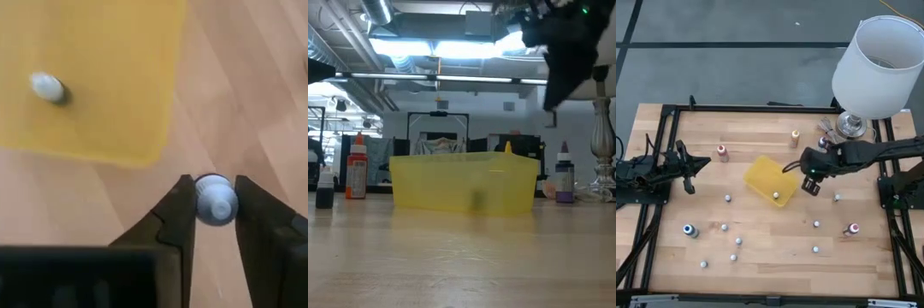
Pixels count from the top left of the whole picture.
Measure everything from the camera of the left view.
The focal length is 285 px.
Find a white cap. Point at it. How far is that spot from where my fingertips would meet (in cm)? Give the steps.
Where the fingertips would meet: pixel (216, 198), depth ≈ 10.9 cm
White cap: pixel (215, 205), depth ≈ 8.9 cm
Forward = object depth − fingertip depth = 8.9 − 10.9 = -2.0 cm
Right of the fingertips ≈ -0.2 cm
Down from the fingertips ≈ -0.1 cm
Straight-line distance = √(forward² + right² + down²) = √((-2.0)² + (-0.2)² + (-0.1)²) = 2.0 cm
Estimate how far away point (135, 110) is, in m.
0.243
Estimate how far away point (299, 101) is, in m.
0.258
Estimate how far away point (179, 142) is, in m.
0.245
